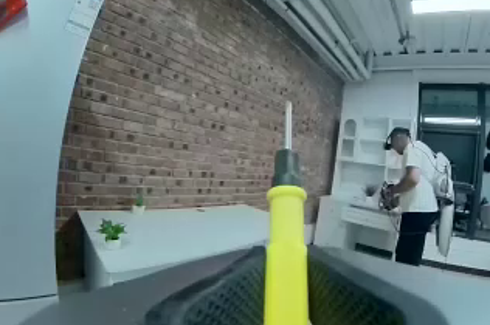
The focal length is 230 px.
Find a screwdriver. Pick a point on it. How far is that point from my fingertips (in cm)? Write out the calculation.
Where the fingertips would meet: at (294, 243), depth ≈ 11.0 cm
Screwdriver: at (284, 282), depth ≈ 9.3 cm
Ahead = object depth - fingertip depth = 9.3 - 11.0 = -1.7 cm
Right of the fingertips ≈ -0.5 cm
Down from the fingertips ≈ 1.1 cm
Straight-line distance = √(ahead² + right² + down²) = √((-1.7)² + (-0.5)² + 1.1²) = 2.1 cm
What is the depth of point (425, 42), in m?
2.605
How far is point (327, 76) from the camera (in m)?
3.023
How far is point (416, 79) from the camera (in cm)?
292.7
